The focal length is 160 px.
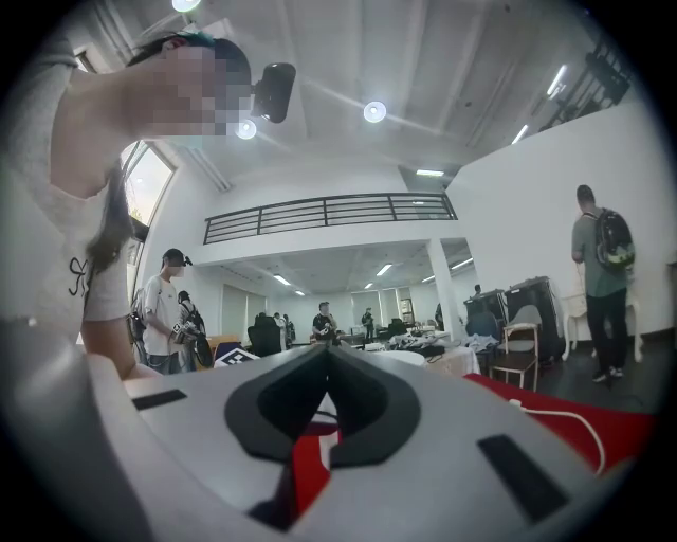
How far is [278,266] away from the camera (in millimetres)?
3980

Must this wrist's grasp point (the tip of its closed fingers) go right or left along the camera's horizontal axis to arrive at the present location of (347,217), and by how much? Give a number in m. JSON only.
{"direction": "right", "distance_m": 0.234}

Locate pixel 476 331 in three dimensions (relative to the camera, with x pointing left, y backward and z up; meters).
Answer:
(-1.788, -1.585, -0.795)

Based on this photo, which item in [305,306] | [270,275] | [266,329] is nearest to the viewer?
[266,329]

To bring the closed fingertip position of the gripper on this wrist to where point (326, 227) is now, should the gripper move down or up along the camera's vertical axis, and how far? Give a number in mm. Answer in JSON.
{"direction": "up", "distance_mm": 906}

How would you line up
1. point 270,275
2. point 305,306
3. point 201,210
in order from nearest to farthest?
point 201,210
point 270,275
point 305,306

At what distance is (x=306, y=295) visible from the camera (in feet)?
18.052

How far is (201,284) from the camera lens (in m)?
3.045

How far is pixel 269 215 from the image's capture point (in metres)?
3.320

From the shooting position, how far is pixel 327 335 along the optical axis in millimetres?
3359

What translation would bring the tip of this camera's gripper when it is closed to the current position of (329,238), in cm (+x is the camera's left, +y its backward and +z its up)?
(13.4, -295.7, 65.6)

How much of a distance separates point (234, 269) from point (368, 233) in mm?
3614

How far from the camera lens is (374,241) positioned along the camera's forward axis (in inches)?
118.51

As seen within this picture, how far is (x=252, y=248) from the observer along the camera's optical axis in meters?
3.067

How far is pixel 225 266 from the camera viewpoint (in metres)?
3.737

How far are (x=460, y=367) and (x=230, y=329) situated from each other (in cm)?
483.6

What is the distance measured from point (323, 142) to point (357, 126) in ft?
3.288

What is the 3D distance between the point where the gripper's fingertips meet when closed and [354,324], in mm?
5390

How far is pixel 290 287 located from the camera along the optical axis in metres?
5.351

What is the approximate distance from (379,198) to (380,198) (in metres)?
0.025

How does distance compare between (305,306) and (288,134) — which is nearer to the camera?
(288,134)

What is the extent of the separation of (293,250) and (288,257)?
0.642m

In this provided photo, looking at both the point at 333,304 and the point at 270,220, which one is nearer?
the point at 270,220

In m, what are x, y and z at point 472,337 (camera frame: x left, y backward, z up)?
(-1.728, -1.589, -0.859)

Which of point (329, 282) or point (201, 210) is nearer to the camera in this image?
point (201, 210)

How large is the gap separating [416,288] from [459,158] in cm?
444.1

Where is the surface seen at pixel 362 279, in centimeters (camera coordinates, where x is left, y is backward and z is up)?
(-86.0, -532.3, -34.5)
